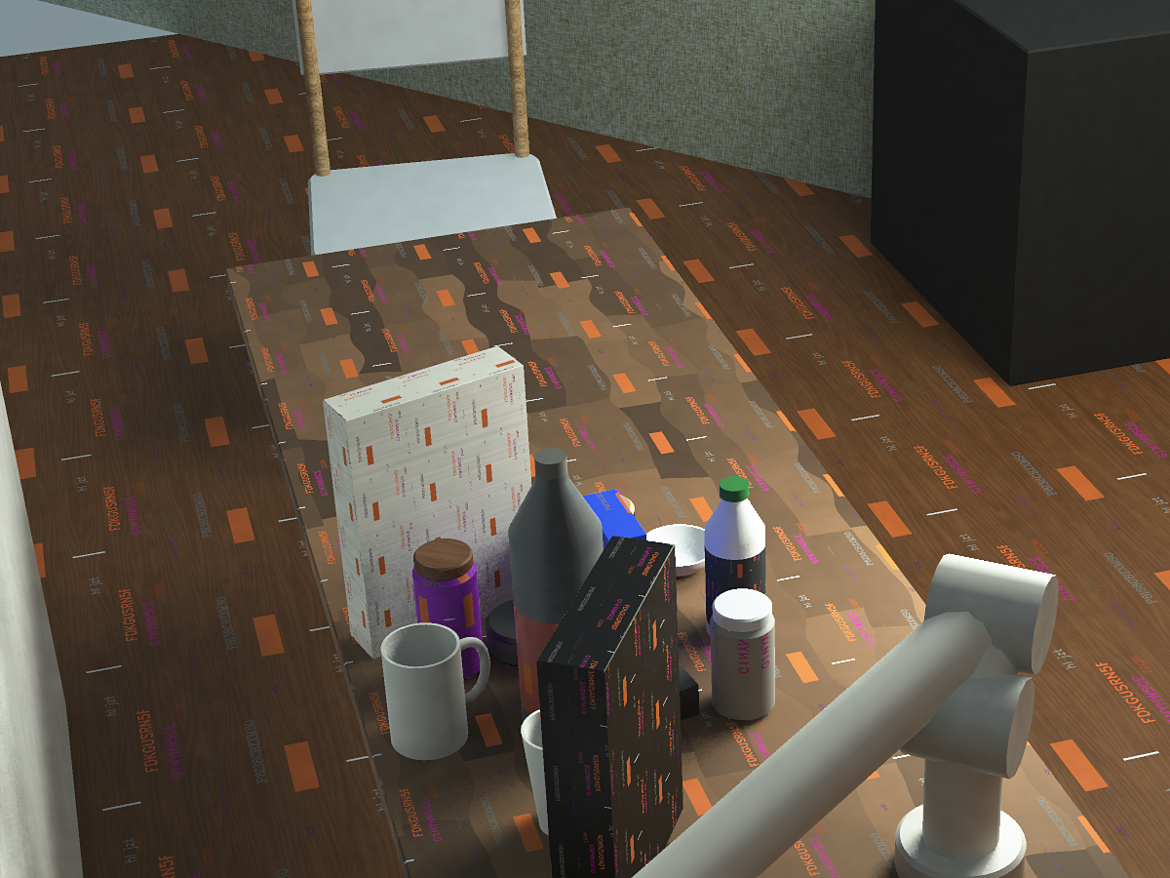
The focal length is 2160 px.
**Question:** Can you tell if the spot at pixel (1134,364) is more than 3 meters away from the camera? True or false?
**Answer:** True

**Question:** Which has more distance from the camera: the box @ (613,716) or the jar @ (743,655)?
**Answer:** The jar

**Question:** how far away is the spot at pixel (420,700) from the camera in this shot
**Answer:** 2.07 meters

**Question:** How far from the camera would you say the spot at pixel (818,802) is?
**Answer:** 1.76 meters

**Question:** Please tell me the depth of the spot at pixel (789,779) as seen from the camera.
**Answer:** 1.76 meters

